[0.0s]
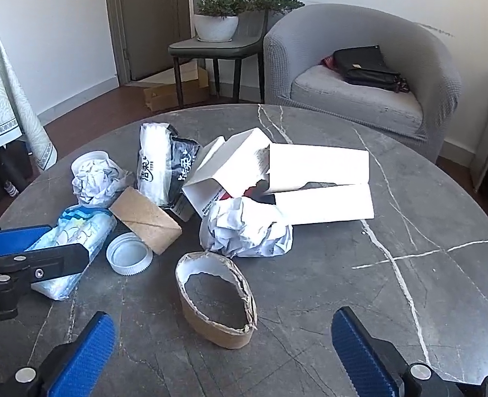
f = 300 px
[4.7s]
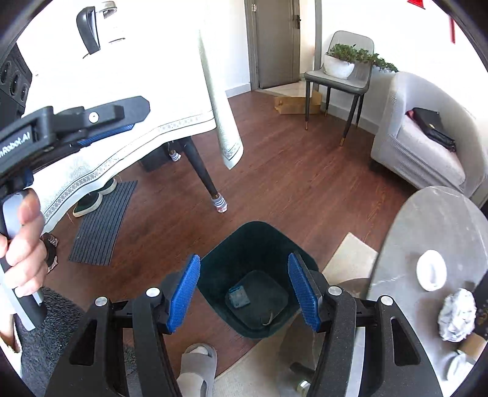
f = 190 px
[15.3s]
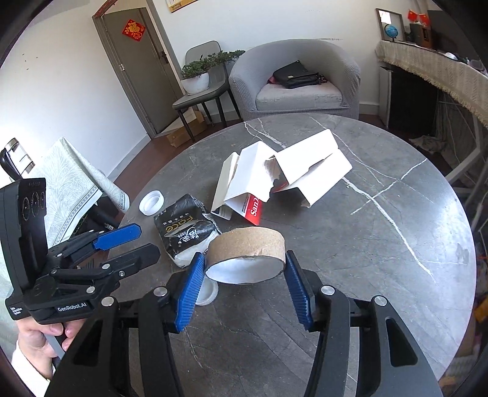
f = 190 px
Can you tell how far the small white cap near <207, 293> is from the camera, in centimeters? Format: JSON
{"estimate_cm": 15.0}

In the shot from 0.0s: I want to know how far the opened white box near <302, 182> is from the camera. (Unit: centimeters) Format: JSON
{"estimate_cm": 20.1}

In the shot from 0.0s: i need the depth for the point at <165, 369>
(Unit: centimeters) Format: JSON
{"estimate_cm": 13.4}

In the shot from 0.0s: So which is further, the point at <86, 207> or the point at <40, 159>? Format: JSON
{"estimate": "point at <40, 159>"}

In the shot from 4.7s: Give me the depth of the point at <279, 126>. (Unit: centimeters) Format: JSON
{"estimate_cm": 130.1}

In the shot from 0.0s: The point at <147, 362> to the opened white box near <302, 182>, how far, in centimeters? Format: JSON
{"estimate_cm": 14.8}

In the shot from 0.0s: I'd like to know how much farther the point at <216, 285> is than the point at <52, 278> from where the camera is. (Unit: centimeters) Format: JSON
{"estimate_cm": 4.2}

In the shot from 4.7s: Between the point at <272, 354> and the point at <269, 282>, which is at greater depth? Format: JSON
{"estimate": "point at <269, 282>"}

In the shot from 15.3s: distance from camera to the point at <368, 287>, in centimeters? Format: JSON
{"estimate_cm": 11.3}

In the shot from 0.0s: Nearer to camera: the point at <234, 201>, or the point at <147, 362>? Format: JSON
{"estimate": "point at <147, 362>"}

